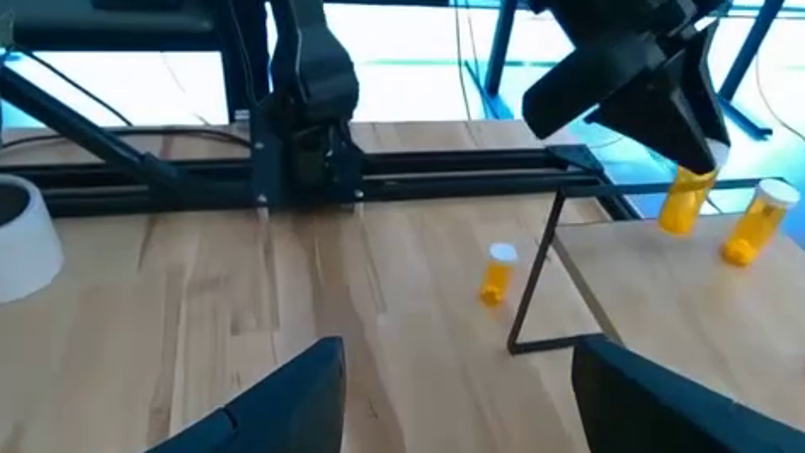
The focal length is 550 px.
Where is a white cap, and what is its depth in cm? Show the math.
Position in the image: (776, 193)
Endpoints: (760, 184), (796, 202)
Size in the image = sqrt((796 - 760)^2 + (202 - 184)^2) = 40 px
Physical size ≈ 2.6 cm
Distance = focal length * physical size / size in the image = 550 * 2.6 / 40 = 35.8 cm
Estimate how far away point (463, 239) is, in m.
0.61
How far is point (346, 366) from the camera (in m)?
0.47
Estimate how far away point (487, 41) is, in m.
3.11
